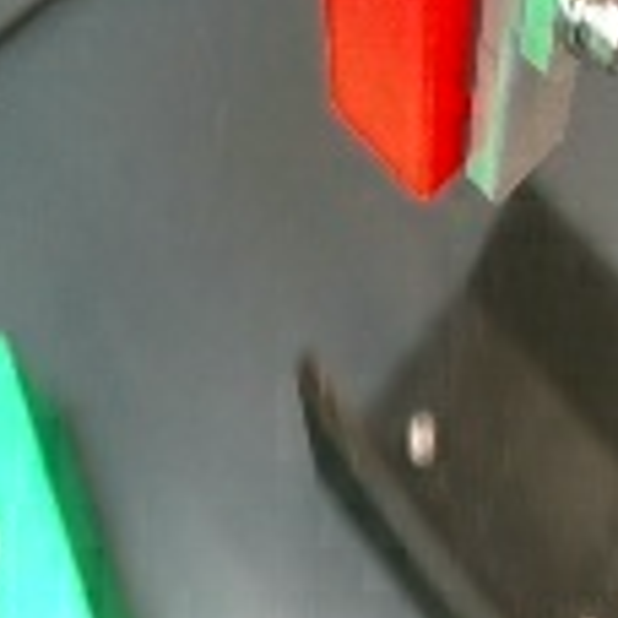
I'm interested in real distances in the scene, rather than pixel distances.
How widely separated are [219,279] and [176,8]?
0.11m

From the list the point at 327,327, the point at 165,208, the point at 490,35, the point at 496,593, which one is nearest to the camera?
the point at 490,35

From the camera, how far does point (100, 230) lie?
0.35m

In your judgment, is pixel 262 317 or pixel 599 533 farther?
pixel 262 317

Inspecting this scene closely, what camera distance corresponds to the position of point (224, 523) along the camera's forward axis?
1.000 feet

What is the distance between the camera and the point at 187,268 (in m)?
0.34

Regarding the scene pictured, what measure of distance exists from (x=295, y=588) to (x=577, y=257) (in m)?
0.13

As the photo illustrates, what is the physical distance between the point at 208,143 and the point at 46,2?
0.10 m

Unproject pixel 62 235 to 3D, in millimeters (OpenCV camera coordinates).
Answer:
(-98, -22, 351)

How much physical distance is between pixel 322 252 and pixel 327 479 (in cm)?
7.5

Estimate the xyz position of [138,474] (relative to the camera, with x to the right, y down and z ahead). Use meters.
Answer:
(-0.060, 0.044, 0.314)

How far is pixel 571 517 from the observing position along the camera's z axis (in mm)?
286

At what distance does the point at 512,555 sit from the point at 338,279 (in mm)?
103

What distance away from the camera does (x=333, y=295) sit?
0.33 m

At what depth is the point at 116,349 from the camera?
1.087 feet

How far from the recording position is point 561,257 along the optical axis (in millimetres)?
292

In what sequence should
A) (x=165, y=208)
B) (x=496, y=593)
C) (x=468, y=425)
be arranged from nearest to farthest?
(x=496, y=593), (x=468, y=425), (x=165, y=208)

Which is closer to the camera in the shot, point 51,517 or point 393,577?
point 51,517

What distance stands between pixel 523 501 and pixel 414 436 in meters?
0.04

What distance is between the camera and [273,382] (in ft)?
1.05

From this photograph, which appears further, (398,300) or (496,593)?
(398,300)

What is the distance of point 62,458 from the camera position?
0.29 m

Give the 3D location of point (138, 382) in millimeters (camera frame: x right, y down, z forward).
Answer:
(-63, 20, 326)
